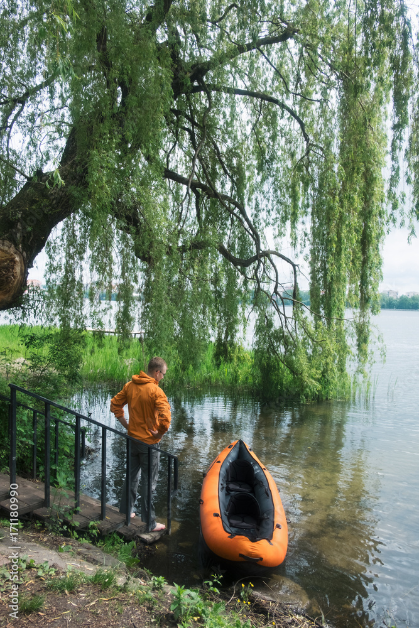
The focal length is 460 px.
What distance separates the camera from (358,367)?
7926 millimetres

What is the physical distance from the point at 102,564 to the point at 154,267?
277cm

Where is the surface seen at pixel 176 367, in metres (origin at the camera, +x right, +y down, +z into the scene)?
(-0.48, 0.77, 6.57)

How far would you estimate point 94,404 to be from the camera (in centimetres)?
922

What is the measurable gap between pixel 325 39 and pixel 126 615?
6.18m

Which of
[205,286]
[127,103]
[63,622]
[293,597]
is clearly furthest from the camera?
[205,286]

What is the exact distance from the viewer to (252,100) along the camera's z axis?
6.81 meters

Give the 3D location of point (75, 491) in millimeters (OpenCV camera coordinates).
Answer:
(-975, 1293, 3340)

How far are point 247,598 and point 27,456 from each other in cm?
250

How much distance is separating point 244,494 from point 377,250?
4.54 meters

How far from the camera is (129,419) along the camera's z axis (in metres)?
3.80

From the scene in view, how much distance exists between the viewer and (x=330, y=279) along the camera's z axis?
7.16 m

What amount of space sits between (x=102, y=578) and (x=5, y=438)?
2333mm

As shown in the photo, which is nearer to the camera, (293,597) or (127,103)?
(293,597)

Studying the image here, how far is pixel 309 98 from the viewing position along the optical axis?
20.8ft

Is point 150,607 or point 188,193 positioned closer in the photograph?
point 150,607

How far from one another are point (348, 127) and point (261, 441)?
5.03 m

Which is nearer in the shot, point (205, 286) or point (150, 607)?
point (150, 607)

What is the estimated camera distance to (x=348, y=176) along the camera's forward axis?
592 cm

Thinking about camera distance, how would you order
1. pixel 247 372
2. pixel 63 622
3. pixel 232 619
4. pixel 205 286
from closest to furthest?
pixel 63 622 < pixel 232 619 < pixel 205 286 < pixel 247 372

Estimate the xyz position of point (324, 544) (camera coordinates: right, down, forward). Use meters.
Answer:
(1.11, 2.23, 4.43)

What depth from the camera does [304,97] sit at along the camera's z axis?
247 inches

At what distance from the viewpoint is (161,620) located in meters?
2.24
